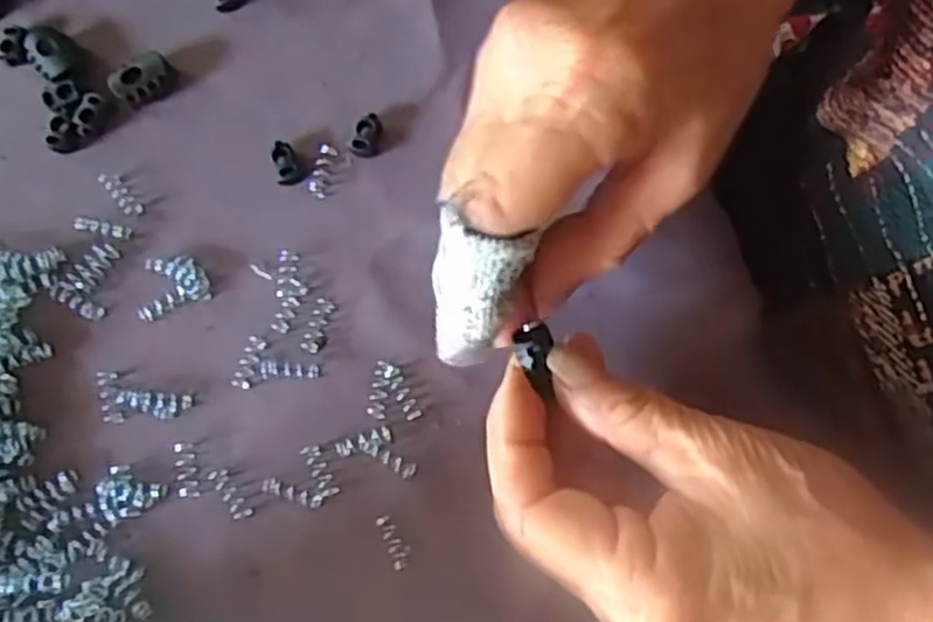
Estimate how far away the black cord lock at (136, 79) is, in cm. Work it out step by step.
Edge pixels: (115, 97), (169, 64)
Physical size ≈ 2.3 cm
Apparent size = √((169 - 115)² + (97 - 64)²) = 63 px
Focal length ≈ 820 px
Distance from the camera = focal length · physical size / apparent size = 820 · 2.3 / 63 = 29.9 cm
